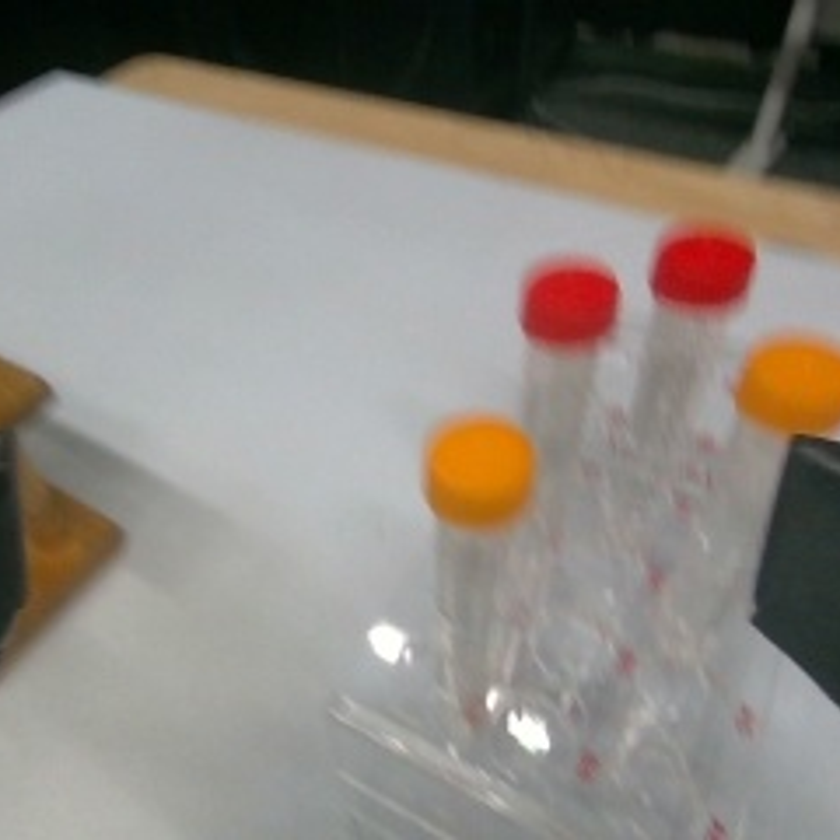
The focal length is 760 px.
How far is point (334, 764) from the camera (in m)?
0.223
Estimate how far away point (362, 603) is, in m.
0.259
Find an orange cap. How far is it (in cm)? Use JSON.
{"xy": [477, 456], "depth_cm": 14.2}
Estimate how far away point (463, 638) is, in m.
0.173
